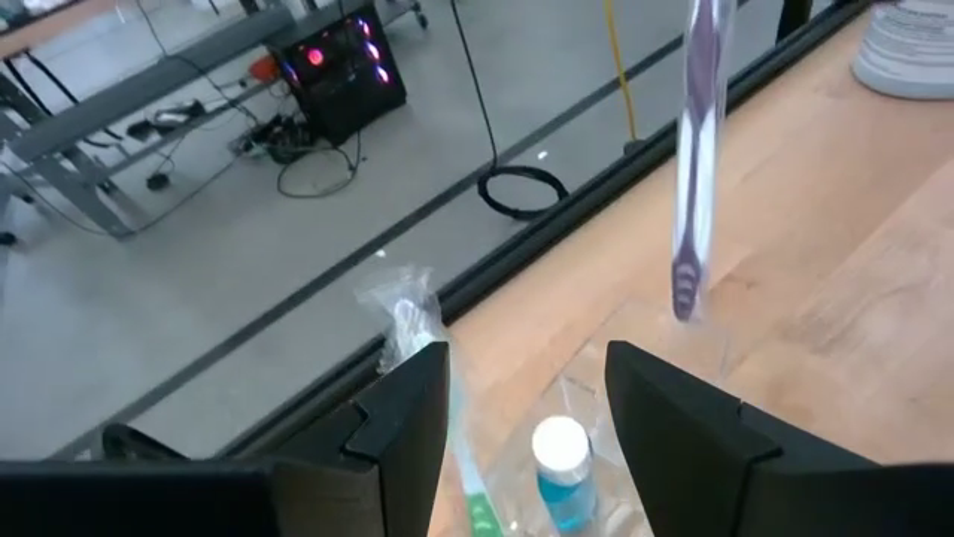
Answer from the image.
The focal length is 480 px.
Input: How far ahead, along the approach direction, is the blue toothpaste tube at (559, 457) from the gripper fingers? Give it in cm. A rough figure will do. Don't use digits.
Output: five centimetres
Input: How far should the fingers shift up or down, in the wrist frame, to be in line with the blue toothpaste tube at (559, 457)? Give it in cm. A rough figure will do. Don't use digits.
Output: down by seven centimetres
Input: How far is the blue toothpaste tube at (559, 457) laterally from where the fingertips are? Give it in cm. A rough figure will do. Don't use digits.
Output: right by two centimetres
